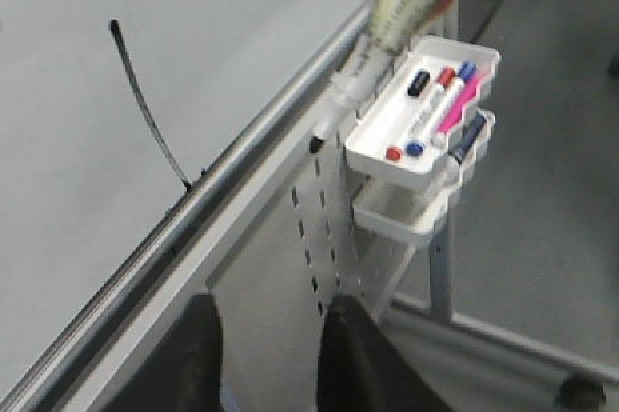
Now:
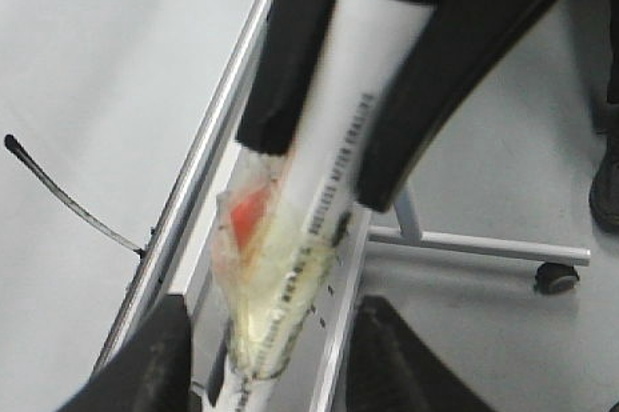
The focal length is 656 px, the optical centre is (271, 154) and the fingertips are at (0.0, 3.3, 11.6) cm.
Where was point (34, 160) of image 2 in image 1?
[127, 53]
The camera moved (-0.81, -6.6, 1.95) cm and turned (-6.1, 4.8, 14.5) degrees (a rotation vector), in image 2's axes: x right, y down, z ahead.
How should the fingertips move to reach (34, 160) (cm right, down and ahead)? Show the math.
Match in image 1: (127, 53)
Lens distortion: small
With the camera's turn undone = (127, 53) rotated by (6.1, -4.8, -14.5) degrees = (34, 26)
Parallax in y = 26 − 160 = -134 px
Pixels from centre = 26 − 154 = -128 px
Depth = (focal length × move down − pixels from centre × move ahead) / parallax = (656 × (-6.6) − (-128) × 1.95) / (-134) = (-4329.6 − (-249.6)) / (-134) = -4080 / (-134) = 30.4 cm
Right of the camera = (x − centre x) × depth / focal length = (34 − 271) × 30.4 / 656 = -11.0 cm
Down from the camera = (y − centre y) × depth / focal length = (160 − 154) × 30.4 / 656 = 0.3 cm
From the fingertips = (right, down, depth) − fingertips = (-11.0, 0.3, 30.4) − (0.0, 3.3, 11.6) = (-11.0, -3.0, 18.8) cm
Between the fingers? no
